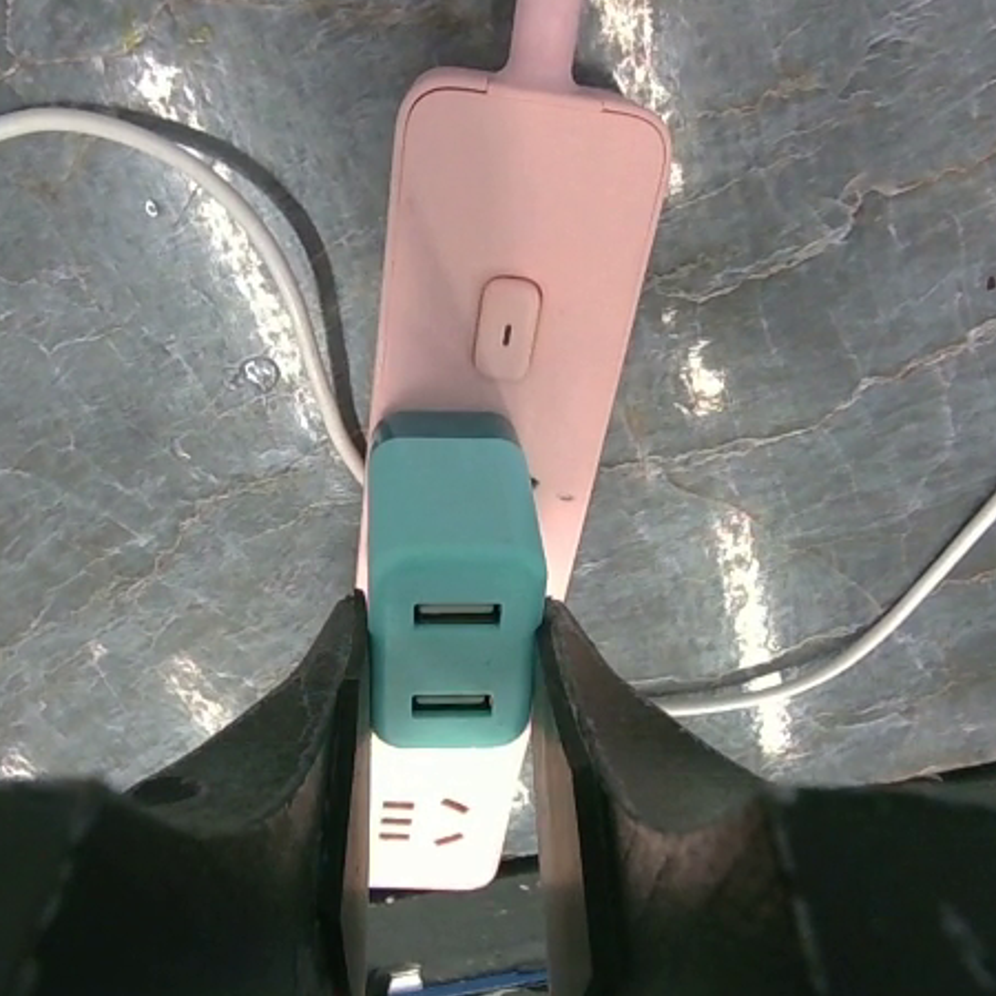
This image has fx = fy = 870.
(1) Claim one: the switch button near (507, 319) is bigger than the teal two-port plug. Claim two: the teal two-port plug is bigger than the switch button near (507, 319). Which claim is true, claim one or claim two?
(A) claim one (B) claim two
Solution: (B) claim two
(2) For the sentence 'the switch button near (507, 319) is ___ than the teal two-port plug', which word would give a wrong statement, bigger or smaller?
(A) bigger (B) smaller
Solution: (A) bigger
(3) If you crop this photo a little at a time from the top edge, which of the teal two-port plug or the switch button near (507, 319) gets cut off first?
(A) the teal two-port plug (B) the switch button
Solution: (B) the switch button
